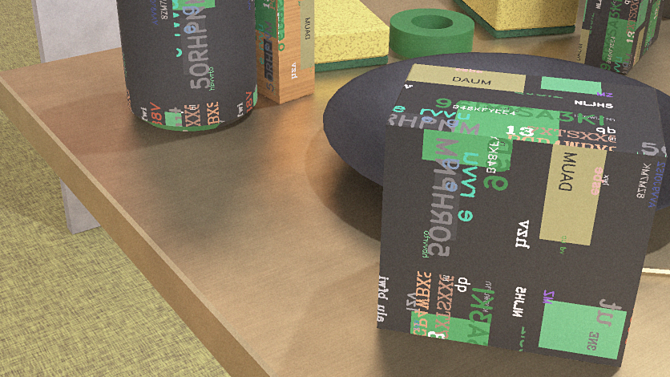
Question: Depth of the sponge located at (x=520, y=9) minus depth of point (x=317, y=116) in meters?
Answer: 0.12 meters

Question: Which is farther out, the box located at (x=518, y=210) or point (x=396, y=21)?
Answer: point (x=396, y=21)

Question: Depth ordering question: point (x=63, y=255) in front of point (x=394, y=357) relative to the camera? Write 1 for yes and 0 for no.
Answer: 0

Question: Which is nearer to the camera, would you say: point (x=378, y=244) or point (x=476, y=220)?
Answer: point (x=476, y=220)

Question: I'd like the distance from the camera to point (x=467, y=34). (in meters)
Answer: 0.66 meters

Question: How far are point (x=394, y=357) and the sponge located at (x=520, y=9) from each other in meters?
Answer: 0.40 meters

